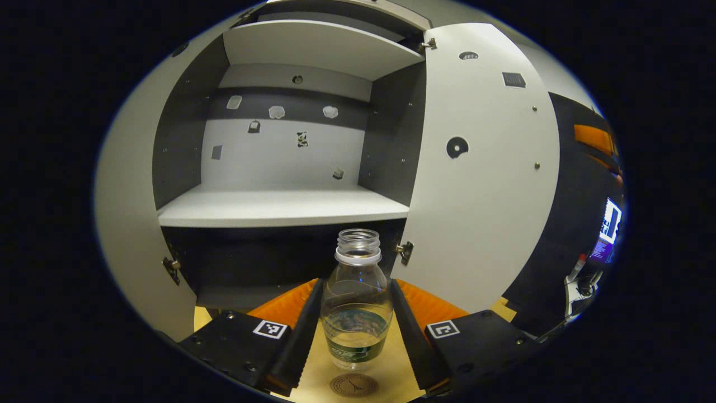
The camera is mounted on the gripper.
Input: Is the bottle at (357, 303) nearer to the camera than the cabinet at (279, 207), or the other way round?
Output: The bottle sits closer.
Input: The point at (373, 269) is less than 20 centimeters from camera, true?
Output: yes
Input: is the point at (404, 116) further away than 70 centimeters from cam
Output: no
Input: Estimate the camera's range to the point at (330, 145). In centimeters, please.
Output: 48.2 centimeters from the camera.
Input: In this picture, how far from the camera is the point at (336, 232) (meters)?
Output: It's about 0.519 meters away.
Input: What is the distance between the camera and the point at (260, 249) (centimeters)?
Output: About 38.9 centimeters from the camera.
